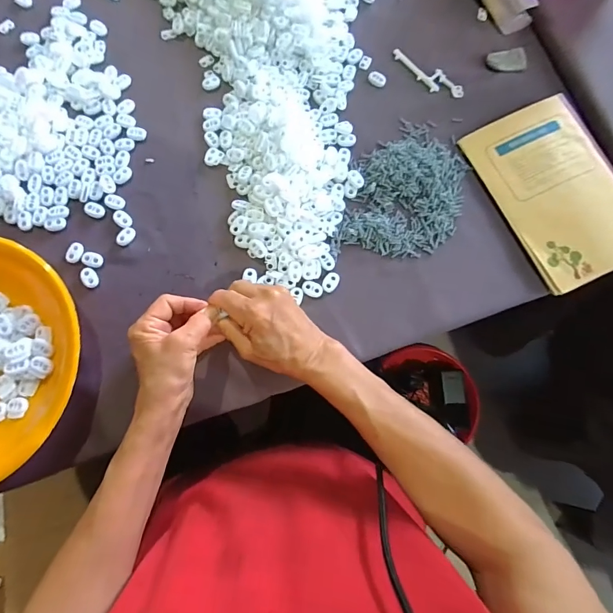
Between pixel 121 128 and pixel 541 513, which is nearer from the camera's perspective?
pixel 121 128

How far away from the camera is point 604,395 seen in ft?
2.072

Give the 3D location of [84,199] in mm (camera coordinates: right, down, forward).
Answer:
(-250, -121, 414)

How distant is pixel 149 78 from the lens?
454 mm

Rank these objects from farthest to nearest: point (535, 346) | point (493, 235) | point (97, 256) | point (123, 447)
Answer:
1. point (535, 346)
2. point (493, 235)
3. point (97, 256)
4. point (123, 447)

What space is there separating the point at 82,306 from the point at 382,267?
12.86 inches

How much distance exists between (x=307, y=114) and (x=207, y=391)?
1.100 ft

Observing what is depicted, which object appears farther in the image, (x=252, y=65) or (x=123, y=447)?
(x=252, y=65)

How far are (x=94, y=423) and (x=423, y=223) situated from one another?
0.406 m

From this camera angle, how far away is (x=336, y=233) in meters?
0.429

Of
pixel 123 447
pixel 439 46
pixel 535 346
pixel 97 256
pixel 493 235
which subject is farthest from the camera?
pixel 535 346

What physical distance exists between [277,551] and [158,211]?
1.129ft

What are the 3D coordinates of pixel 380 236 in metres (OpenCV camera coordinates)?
(0.080, -0.078, 0.429)

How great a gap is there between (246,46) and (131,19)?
16.6cm

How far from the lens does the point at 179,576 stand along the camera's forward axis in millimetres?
272

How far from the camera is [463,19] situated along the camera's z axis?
1.668 feet

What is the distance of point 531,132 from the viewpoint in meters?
0.461

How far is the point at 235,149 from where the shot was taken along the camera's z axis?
1.429 ft

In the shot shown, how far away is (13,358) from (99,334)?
0.076m

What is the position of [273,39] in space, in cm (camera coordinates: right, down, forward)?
(-4.1, -32.8, 45.6)

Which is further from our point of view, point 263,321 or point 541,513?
point 541,513

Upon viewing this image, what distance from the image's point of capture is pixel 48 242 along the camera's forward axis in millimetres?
409

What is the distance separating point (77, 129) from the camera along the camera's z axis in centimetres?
43.0
